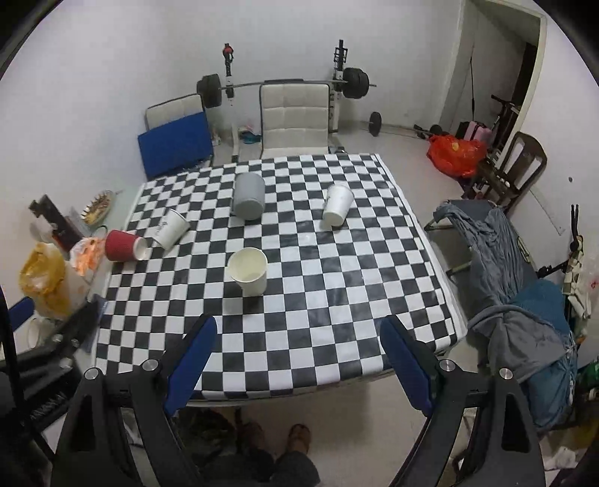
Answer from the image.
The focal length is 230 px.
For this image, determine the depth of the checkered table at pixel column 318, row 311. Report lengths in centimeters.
It's about 46.2 centimeters away.

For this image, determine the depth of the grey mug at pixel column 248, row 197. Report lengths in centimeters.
It's about 53.6 centimeters away.

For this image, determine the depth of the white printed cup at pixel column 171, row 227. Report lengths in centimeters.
It's about 51.5 centimeters away.

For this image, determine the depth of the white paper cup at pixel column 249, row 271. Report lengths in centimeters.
It's about 42.5 centimeters away.

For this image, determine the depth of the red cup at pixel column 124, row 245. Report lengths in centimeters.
It's about 46.8 centimeters away.

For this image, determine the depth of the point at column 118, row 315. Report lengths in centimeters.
It's about 43.0 centimeters away.

